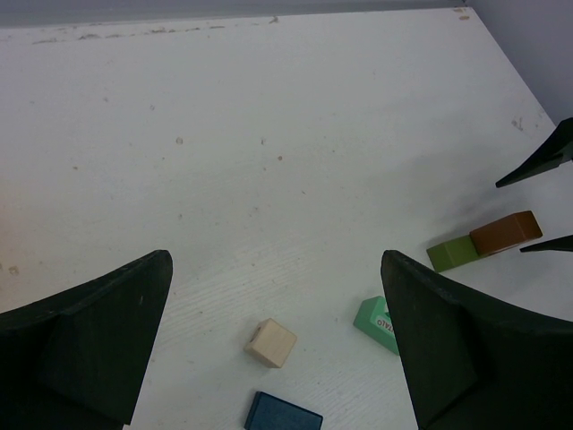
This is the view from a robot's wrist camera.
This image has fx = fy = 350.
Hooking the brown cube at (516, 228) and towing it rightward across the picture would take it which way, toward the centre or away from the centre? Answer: away from the centre
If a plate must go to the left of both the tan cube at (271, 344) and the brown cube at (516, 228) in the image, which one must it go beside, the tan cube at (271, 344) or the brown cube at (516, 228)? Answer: the tan cube
